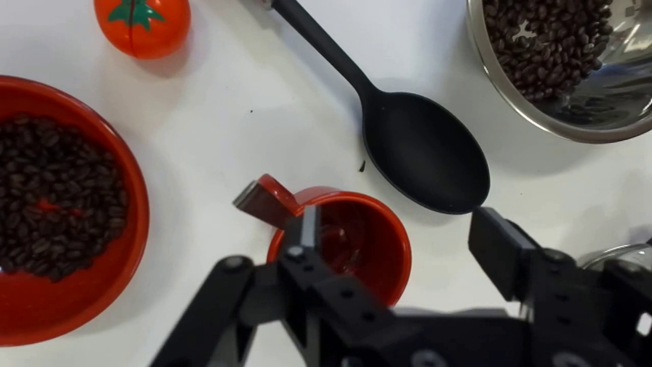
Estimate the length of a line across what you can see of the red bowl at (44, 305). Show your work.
True size ≈ 14.2 cm
Edges: (74, 98), (74, 329)
Size in the image = 329 - 98 = 231 px
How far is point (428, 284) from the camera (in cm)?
32.9
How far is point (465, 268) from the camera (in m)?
0.333
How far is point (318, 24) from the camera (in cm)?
28.8
